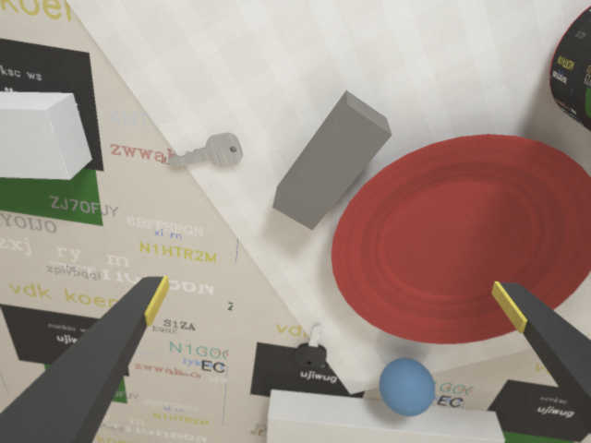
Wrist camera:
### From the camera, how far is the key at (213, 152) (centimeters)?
25.3 cm

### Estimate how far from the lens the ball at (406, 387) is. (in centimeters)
31.4 cm

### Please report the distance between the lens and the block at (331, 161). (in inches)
8.9 in

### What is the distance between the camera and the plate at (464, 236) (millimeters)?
273 mm

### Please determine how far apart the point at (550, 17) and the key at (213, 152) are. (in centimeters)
18.8 cm

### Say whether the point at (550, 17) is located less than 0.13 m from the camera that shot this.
no

